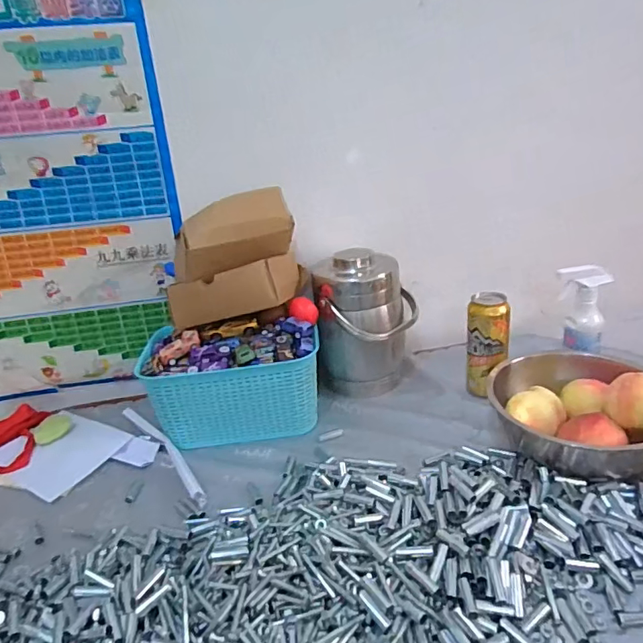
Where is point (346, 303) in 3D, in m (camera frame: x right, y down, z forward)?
(0.042, -0.031, 0.846)

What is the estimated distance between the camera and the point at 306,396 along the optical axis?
2.566 feet

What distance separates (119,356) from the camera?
957 millimetres

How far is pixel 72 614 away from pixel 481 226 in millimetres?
902

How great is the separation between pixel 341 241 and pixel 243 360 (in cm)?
38.4

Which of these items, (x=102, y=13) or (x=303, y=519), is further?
(x=102, y=13)

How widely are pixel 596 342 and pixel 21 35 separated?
1013 millimetres

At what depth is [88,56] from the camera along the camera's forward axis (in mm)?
761

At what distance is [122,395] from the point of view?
0.98m

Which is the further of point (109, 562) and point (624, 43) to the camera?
point (624, 43)

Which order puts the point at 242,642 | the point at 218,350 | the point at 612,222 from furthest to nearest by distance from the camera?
the point at 612,222, the point at 218,350, the point at 242,642

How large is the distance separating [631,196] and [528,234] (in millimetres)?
222

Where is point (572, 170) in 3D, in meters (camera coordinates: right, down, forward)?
(0.496, -0.297, 1.002)

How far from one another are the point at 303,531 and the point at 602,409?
0.43 m

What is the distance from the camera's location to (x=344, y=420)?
2.727ft

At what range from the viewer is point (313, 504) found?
613 mm

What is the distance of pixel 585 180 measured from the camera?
1.01m

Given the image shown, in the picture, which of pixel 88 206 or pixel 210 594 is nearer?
pixel 210 594

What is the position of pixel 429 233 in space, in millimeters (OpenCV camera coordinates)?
(214, -175, 1007)

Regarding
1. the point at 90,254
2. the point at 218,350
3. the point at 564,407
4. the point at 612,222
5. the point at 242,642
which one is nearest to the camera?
the point at 242,642

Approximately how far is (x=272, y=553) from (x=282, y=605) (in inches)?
2.23

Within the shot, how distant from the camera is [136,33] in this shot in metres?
0.77

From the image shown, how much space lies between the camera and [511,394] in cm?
72.2
